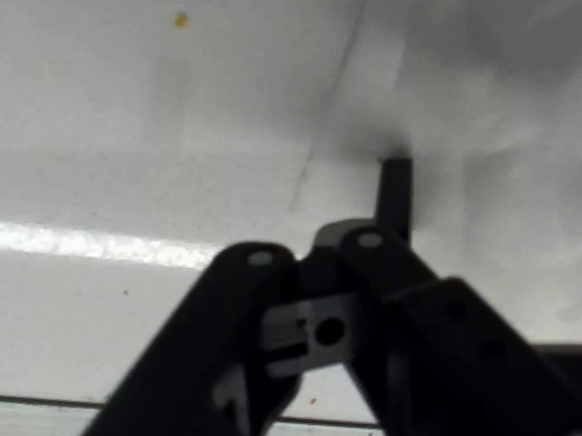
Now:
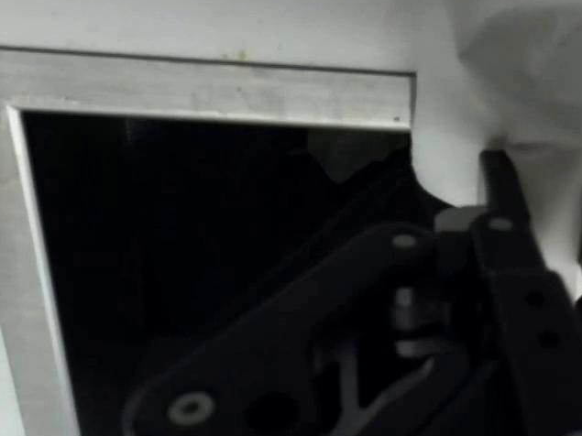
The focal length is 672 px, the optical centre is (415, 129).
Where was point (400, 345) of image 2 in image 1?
on the gripper
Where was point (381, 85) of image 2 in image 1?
hidden
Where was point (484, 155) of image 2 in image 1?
moved
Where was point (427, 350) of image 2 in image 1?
on the gripper
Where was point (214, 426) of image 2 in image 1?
on the gripper
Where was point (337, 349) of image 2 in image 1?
on the gripper
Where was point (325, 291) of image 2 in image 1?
on the gripper
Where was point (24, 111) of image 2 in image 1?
out of view
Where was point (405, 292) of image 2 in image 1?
on the gripper
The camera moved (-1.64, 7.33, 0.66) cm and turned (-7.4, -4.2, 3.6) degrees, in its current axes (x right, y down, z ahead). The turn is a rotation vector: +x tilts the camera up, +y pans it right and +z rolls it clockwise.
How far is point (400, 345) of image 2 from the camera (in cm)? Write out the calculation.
Same point in image 1: it moves with the camera, so can't triangulate
Depth ≈ 12.1 cm
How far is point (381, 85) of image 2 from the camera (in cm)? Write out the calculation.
Same point in image 1: hidden, so can't triangulate
Depth ≈ 19.2 cm
